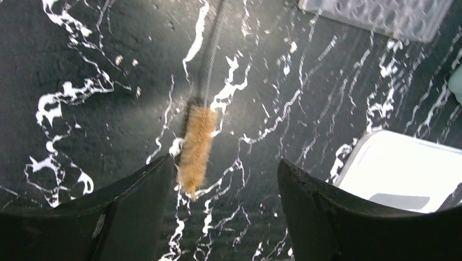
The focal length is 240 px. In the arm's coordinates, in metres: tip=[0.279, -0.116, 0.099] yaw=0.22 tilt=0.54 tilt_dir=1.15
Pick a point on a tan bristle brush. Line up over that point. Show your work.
Tan bristle brush: pixel (202, 116)
Where the gripper would land: (198, 121)
Error right in the picture ≈ 0.005 m
Error up in the picture ≈ 0.004 m
Picture right, in the arm's axes = (cos(yaw), sin(yaw)) = (cos(0.22), sin(0.22)) = (0.976, 0.218)
Picture up, in the arm's axes = (-sin(yaw), cos(yaw)) = (-0.218, 0.976)
Move = error right × picture right + error up × picture up = 0.005 × (0.976, 0.218) + 0.004 × (-0.218, 0.976) = (0.004, 0.005) m
Goal = tip + move = (0.279, -0.116) + (0.004, 0.005) = (0.283, -0.111) m
Length of the move = √(0.004² + 0.005²) = 0.006 m
Already lined up (within 0.02 m)? 0.006 < 0.02, so yes
